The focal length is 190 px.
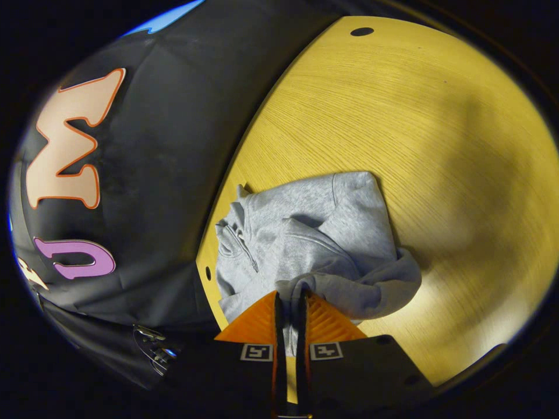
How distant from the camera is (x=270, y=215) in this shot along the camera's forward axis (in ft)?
0.90

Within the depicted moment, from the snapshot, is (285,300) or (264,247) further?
(264,247)

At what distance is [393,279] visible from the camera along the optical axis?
0.12 m

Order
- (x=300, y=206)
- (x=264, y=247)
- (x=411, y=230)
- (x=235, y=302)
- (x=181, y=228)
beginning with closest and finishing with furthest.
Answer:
(x=411, y=230)
(x=300, y=206)
(x=264, y=247)
(x=235, y=302)
(x=181, y=228)

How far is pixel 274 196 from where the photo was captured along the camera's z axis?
272mm

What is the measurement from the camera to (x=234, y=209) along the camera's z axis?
348mm

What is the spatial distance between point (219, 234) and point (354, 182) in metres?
0.31

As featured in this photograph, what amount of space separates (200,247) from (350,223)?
1.985 feet

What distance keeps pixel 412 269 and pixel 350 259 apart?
0.203 feet

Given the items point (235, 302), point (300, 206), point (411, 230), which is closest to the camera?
point (411, 230)

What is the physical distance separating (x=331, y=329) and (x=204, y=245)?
59.4 centimetres

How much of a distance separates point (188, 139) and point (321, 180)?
0.29 m

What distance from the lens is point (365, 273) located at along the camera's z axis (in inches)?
6.06

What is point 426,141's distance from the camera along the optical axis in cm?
13.1

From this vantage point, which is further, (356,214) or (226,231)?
(226,231)

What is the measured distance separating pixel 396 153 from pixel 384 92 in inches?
3.85

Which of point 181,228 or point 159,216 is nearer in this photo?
point 159,216

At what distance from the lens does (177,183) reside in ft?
1.29

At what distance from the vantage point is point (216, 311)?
0.56m

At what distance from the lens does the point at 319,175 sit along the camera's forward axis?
24.5cm

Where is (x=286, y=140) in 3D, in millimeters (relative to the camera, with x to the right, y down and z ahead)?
(10, -135, 302)

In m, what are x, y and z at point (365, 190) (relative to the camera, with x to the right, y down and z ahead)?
(0.084, -0.022, 0.167)

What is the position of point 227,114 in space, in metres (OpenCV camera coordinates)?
(-0.105, -0.215, 0.317)
